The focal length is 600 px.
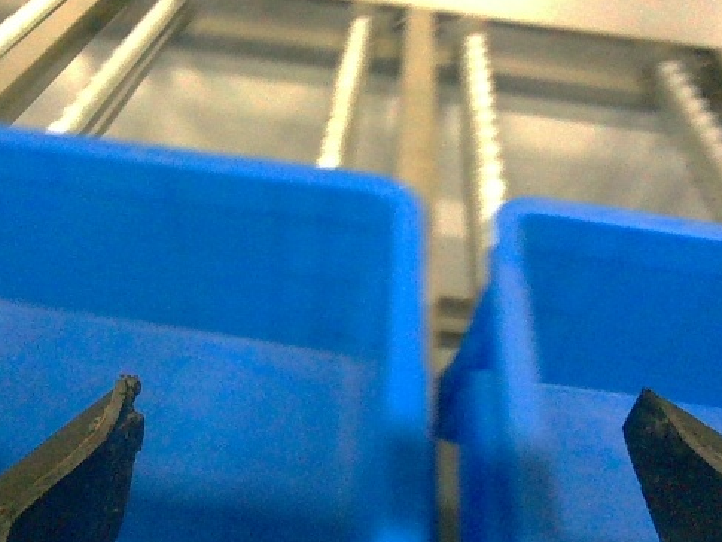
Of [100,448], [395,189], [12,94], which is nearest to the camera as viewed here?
[100,448]

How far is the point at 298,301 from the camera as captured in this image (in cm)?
40.1

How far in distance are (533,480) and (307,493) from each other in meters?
0.189

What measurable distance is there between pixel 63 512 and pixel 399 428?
0.171 metres

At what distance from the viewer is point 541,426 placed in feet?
0.789

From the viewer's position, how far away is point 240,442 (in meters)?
0.388

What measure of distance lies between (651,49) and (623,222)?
2.384 ft

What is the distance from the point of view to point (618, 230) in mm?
334

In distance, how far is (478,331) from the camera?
1.064 ft

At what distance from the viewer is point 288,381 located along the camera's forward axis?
0.418 meters

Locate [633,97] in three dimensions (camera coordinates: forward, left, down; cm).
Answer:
(91.2, -40.6, -25.9)

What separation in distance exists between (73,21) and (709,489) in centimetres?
88.7

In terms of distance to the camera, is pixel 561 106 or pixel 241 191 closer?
pixel 241 191

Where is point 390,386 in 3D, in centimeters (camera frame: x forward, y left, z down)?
(24.3, -1.2, 4.7)

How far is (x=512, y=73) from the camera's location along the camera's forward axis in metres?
0.898

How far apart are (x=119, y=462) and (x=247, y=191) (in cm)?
26.0

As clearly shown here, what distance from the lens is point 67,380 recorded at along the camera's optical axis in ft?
1.326

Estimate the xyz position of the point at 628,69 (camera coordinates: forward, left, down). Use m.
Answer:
(0.927, -0.406, -0.307)

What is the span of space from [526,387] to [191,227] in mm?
216

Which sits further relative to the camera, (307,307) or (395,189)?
(307,307)

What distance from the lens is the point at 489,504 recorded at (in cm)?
23.7

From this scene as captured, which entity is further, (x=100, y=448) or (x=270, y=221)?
(x=270, y=221)

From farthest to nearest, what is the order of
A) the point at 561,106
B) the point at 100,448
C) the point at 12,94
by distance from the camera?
the point at 561,106 > the point at 12,94 > the point at 100,448
